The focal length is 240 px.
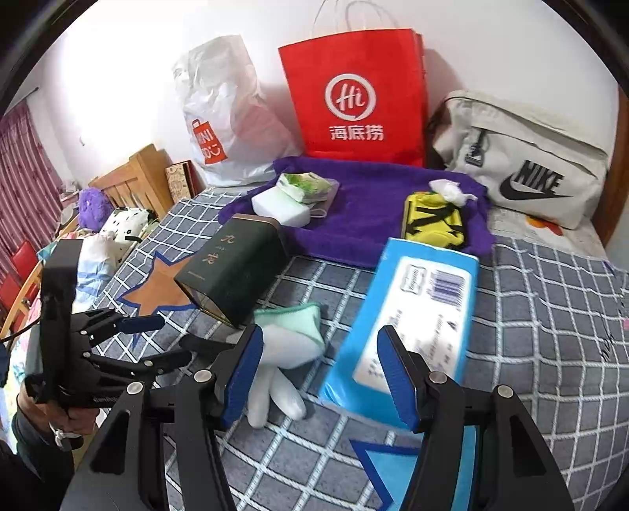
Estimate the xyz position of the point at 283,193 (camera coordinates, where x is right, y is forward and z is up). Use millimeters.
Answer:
(-53, 339, 108)

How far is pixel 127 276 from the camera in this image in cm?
35.5

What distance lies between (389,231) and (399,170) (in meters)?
0.140

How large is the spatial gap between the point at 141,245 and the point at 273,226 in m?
0.355

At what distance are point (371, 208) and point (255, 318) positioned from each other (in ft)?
0.753

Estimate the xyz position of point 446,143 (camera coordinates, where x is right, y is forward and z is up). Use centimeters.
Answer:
(21.2, 32.9, 20.8)

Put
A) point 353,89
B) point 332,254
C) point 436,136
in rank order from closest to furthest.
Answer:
point 332,254 < point 353,89 < point 436,136

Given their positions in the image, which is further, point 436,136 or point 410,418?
point 436,136

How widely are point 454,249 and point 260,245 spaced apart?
0.681 ft

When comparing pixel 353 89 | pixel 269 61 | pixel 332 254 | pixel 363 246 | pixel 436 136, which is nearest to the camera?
pixel 363 246

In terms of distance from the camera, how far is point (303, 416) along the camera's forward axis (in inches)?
6.86

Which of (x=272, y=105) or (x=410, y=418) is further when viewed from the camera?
(x=272, y=105)

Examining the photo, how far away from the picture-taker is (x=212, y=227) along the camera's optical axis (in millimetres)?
408

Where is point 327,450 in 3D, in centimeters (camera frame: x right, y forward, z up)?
(0.6, 15.4, -14.7)

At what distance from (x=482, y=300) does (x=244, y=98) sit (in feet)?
1.570

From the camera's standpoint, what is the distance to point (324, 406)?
0.182 meters

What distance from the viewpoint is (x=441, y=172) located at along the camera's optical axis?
1.105 feet

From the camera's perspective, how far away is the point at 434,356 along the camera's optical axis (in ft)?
0.462

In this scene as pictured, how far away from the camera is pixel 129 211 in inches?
42.91

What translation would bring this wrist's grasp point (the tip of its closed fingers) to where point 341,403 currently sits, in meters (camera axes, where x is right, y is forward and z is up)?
(0.012, 0.007, -0.050)

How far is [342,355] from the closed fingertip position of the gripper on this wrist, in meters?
0.041

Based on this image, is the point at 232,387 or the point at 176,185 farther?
the point at 176,185

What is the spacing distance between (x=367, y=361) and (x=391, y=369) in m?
0.059

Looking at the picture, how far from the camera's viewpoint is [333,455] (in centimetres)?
15.0

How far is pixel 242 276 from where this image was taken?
9.55 inches

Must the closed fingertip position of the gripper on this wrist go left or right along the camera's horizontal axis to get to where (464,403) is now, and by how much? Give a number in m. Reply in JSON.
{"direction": "right", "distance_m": 0.045}

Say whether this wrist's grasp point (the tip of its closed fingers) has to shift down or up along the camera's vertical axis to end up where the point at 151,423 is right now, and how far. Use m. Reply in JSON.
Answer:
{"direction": "down", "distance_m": 0.017}
